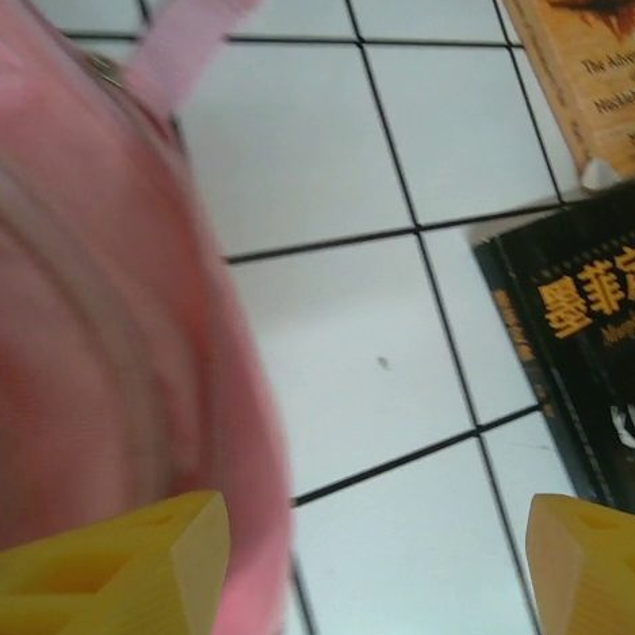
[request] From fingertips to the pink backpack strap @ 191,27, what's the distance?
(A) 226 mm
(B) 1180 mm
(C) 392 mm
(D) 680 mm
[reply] A
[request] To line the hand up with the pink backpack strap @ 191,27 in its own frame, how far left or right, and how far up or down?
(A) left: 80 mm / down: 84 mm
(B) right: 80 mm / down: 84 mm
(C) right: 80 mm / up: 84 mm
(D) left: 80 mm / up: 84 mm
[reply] D
